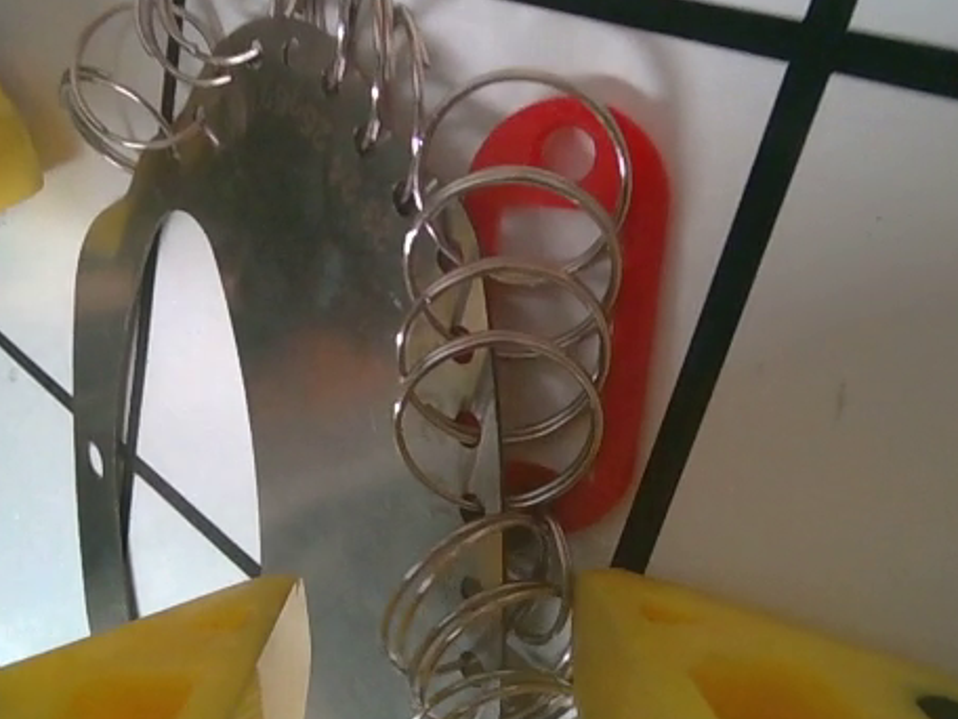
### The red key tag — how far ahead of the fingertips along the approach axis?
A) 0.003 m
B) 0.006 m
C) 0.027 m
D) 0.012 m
C) 0.027 m

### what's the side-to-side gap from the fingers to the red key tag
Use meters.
right 0.009 m

